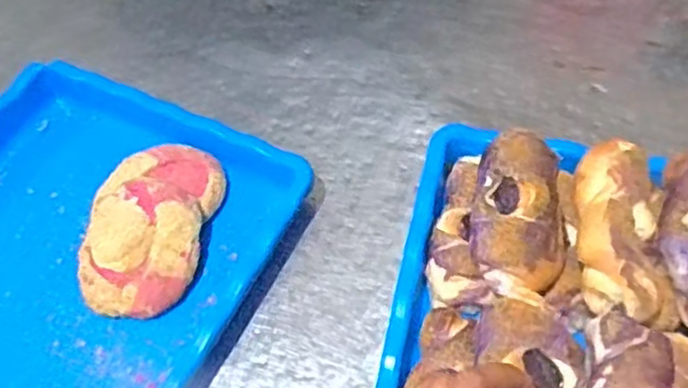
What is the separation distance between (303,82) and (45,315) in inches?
11.08

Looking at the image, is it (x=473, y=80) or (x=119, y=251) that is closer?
(x=119, y=251)

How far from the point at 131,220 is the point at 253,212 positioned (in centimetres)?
8.8

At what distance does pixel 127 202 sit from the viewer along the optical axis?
0.511m

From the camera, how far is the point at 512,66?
60.3 centimetres

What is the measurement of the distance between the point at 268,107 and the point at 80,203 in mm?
173

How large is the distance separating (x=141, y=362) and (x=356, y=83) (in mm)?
288

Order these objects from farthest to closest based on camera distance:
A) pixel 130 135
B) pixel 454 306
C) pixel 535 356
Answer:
1. pixel 130 135
2. pixel 454 306
3. pixel 535 356

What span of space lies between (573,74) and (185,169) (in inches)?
13.14

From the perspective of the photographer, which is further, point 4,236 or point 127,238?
point 4,236

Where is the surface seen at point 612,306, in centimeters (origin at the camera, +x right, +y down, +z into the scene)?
(16.6, 6.9, 43.6)

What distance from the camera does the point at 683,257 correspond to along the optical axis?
17.52 inches

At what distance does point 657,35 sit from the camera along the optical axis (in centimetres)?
61.6

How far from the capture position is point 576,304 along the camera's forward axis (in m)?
0.462

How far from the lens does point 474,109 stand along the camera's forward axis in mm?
579

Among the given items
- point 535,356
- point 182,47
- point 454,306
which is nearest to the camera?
point 535,356

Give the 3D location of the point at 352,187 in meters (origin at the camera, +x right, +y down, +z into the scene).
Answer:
(0.006, -0.005, 0.560)

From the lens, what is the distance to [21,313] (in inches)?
20.02

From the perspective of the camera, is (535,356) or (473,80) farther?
(473,80)

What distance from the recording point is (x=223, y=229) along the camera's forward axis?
1.753 ft

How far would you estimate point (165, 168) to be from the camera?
546 mm

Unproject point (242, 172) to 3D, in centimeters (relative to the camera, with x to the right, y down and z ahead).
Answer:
(-7.8, -1.7, 54.4)

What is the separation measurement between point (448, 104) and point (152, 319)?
29.0 cm
